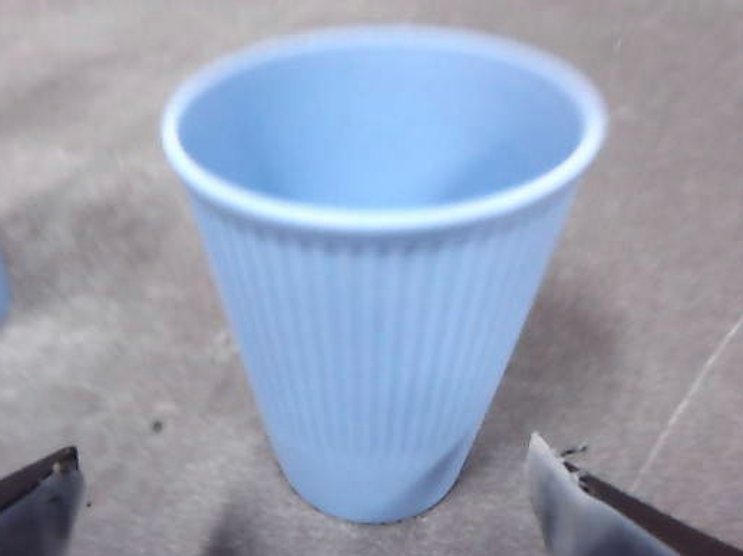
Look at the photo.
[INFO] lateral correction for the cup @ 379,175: right
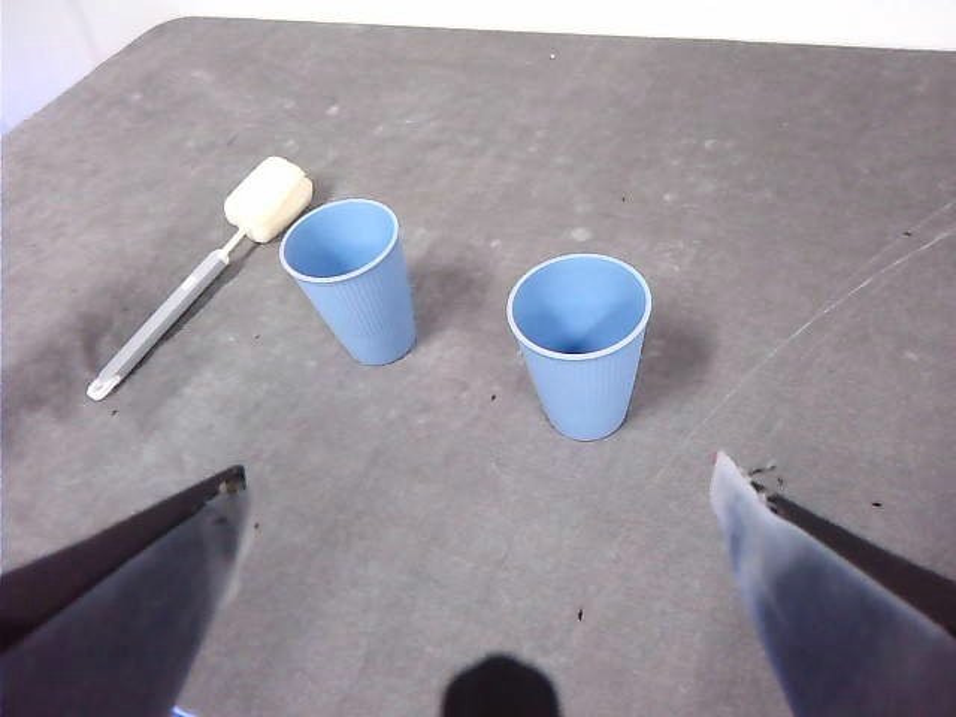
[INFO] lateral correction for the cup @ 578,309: right
